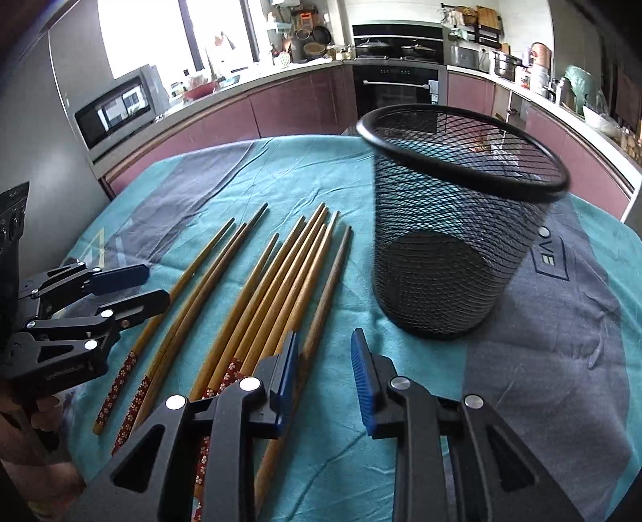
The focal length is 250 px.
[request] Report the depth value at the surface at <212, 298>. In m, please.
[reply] 0.166 m
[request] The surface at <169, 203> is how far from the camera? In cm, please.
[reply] 27.4 cm
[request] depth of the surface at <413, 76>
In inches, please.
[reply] 58.2 in
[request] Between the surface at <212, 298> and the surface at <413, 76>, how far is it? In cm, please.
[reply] 235.0 cm
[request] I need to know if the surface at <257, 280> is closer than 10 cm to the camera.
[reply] nope
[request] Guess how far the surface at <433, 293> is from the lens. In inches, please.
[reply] 4.0 in
